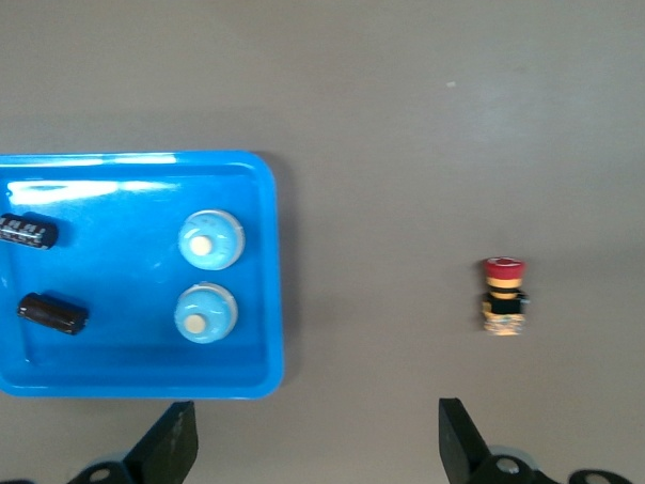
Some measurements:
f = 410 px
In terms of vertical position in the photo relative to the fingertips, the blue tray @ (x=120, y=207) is further up.
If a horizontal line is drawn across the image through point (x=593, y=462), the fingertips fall above it.
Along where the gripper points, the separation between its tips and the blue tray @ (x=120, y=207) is 290 mm.
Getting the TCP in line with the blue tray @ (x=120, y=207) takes 227 mm left and 80 mm up.
